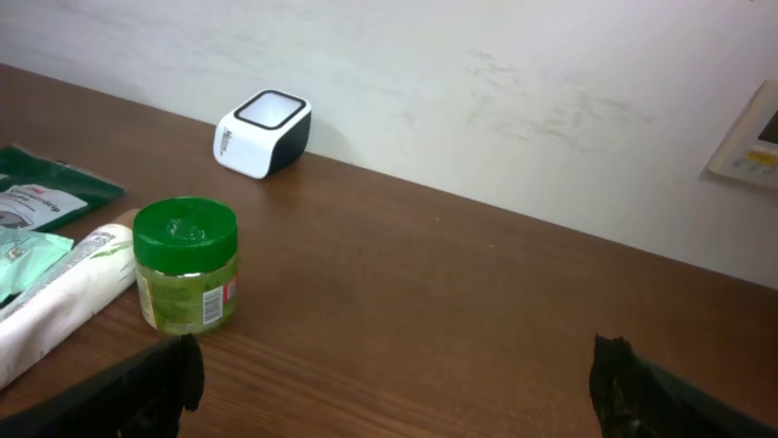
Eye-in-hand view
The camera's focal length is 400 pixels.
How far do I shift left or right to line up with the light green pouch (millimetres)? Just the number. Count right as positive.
-246

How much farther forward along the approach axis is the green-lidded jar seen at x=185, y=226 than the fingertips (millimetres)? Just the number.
167

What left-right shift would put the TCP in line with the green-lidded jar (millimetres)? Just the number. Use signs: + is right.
-137

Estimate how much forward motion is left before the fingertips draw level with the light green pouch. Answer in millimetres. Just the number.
163

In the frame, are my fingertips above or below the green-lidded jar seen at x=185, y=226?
below

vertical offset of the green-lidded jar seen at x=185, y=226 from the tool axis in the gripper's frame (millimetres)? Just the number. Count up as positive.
-45

